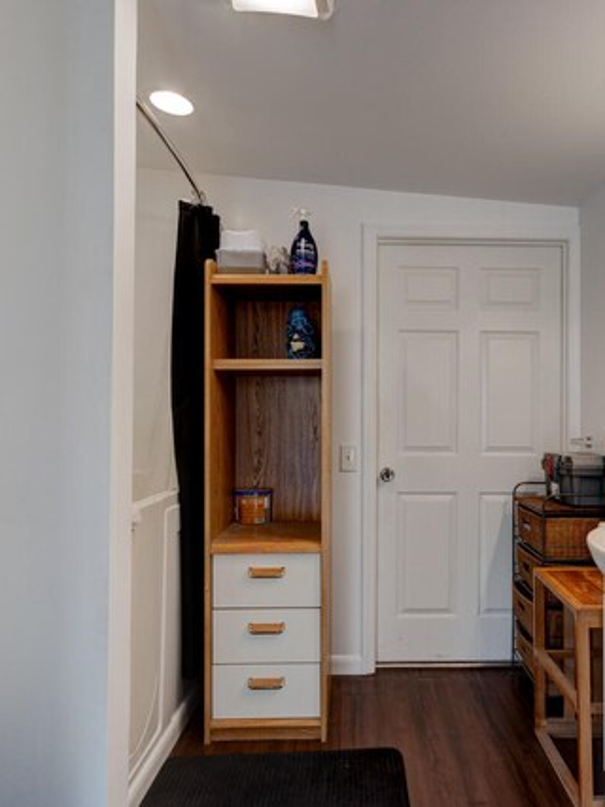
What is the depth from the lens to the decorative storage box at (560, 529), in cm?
209.0
